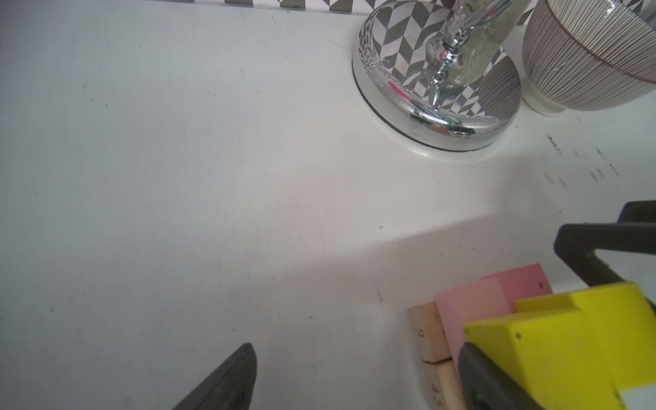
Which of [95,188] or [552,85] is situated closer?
[95,188]

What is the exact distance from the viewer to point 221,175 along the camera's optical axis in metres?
0.142

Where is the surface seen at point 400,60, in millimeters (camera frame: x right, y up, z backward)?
(39, 128, -191)

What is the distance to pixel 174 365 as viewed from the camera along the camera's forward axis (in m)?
0.102

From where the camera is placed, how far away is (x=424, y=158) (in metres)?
0.180

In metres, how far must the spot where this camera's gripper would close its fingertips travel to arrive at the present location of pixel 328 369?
0.027

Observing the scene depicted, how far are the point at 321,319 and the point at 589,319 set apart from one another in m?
0.110

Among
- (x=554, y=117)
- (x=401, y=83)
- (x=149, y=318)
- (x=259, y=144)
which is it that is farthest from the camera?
(x=554, y=117)

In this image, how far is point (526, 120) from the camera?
22.2 cm

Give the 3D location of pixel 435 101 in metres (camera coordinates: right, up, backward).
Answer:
(0.064, 0.091, -0.181)

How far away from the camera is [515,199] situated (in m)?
0.181

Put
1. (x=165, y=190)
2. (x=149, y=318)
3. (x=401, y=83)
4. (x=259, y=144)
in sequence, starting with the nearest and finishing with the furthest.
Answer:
(x=149, y=318) < (x=165, y=190) < (x=259, y=144) < (x=401, y=83)

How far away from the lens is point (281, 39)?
0.204 metres

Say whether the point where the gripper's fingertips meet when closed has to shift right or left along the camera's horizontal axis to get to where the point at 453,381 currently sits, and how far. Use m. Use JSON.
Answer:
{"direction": "right", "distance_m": 0.046}

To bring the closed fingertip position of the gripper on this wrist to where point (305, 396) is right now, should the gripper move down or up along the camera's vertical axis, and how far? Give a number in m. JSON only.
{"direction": "down", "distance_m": 0.024}

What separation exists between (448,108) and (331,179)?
0.358 ft

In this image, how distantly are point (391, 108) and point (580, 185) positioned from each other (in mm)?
176

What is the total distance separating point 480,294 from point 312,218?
0.321 feet

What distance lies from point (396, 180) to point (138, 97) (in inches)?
7.16

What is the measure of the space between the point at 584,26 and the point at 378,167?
0.251 meters

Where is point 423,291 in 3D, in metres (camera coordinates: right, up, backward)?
(0.041, -0.037, -0.137)

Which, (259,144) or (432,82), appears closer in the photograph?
(259,144)

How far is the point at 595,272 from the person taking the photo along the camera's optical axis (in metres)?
0.104

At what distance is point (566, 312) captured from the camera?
83 mm

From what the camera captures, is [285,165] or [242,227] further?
[285,165]

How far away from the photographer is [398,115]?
182mm

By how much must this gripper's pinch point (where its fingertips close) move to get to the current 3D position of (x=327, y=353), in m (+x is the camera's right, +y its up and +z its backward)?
(-0.013, -0.010, -0.021)
